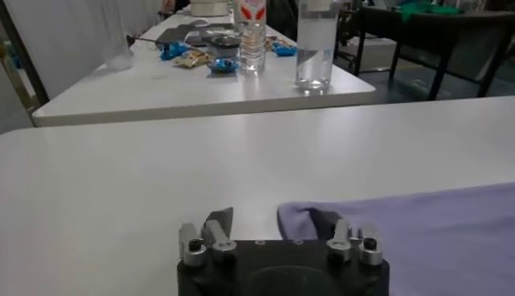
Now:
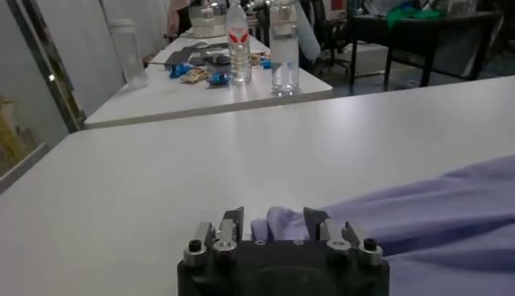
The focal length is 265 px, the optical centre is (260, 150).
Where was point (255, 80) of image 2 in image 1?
[270, 71]
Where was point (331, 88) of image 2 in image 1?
[374, 90]
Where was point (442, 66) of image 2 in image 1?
[456, 68]
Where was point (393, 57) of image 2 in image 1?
[400, 54]
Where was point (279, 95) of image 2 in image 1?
[306, 93]
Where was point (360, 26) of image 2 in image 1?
[372, 18]
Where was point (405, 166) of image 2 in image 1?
out of view
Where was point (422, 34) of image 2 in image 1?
[439, 31]
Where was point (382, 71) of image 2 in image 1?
[387, 67]
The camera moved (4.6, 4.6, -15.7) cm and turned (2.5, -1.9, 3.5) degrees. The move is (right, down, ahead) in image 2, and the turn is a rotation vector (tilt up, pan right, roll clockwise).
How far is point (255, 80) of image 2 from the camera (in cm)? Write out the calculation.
Same point in image 1: (270, 71)
Lens distortion: small
With the camera's turn undone = (270, 71) rotated by (-2.5, 1.9, -3.5) degrees = (274, 83)
Shift in x = 274 − 255 = 19 px
Pixels from centre = 274 − 260 = 14 px
Depth = (focal length × move right − pixels from centre × move ahead) / shift = (265 × 4.6 − 14 × (-15.7)) / 19 = (1219 − (-219.8)) / 19 = 1438.8 / 19 = 75.7 cm
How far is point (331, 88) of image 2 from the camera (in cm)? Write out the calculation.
Same point in image 1: (374, 90)
Lens distortion: small
With the camera's turn undone = (374, 90) rotated by (-2.5, 1.9, -3.5) degrees = (380, 94)
Shift in x = 380 − 331 = 49 px
Pixels from centre = 380 − 260 = 120 px
Depth = (focal length × move right − pixels from centre × move ahead) / shift = (265 × 4.6 − 120 × (-15.7)) / 49 = (1219 − (-1884)) / 49 = 3103 / 49 = 63.3 cm
